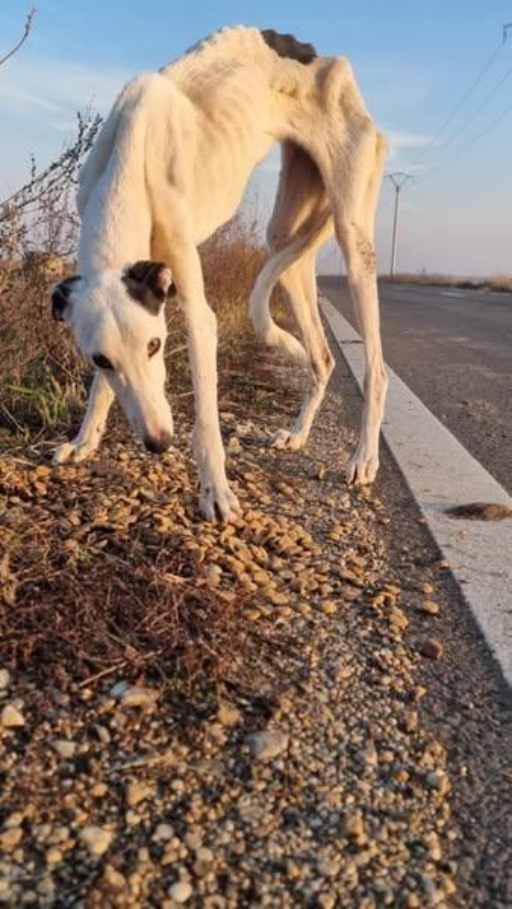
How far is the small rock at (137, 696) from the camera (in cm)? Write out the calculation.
Endpoints: (110, 691), (155, 701)
True size: about 3.5 cm
Apparent size = sqrt((155 - 110)^2 + (701 - 691)^2) = 46 px
Focal length: about 630 px
Depth = focal length * true size / apparent size = 630 * 3.5 / 46 = 47.9 cm
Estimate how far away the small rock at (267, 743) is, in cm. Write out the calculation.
Endpoints: (246, 743), (288, 743)
True size: about 3.0 cm
Apparent size = 288 - 246 = 42 px
Depth = focal length * true size / apparent size = 630 * 3.0 / 42 = 45.0 cm
